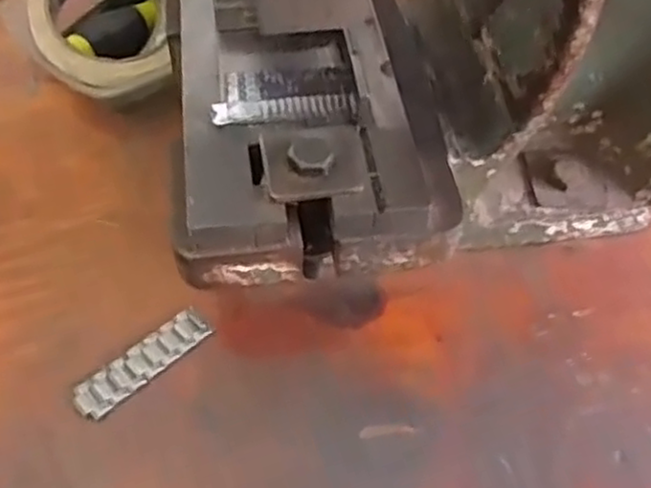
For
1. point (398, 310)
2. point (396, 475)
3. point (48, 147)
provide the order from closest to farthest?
point (396, 475) → point (398, 310) → point (48, 147)

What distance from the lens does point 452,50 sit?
0.384 metres

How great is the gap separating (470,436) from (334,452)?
0.213 ft

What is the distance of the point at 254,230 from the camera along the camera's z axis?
0.301 m

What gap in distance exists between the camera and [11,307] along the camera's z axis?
0.379 meters

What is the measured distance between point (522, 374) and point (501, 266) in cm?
6.8

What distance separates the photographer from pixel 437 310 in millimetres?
385

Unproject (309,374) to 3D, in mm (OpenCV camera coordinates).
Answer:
(-8, 65, 357)

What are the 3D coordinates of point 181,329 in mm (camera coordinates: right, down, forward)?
(-75, 45, 373)

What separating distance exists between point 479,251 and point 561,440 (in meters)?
0.115

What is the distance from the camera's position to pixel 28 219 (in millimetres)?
420

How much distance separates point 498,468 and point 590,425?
51 mm

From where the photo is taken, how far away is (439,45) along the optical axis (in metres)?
0.392

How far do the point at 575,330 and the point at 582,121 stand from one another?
0.129 meters

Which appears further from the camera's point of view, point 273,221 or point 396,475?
point 396,475

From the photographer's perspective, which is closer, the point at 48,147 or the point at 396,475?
the point at 396,475

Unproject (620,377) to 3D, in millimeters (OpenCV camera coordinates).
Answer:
(147, 67, 368)

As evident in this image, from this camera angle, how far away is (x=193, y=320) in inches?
14.79

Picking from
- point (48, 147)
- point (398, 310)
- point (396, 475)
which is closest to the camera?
point (396, 475)

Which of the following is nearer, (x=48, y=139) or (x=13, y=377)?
(x=13, y=377)

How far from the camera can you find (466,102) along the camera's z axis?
0.371 meters

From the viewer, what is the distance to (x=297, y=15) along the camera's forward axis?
287 millimetres

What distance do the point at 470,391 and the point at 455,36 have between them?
0.605ft
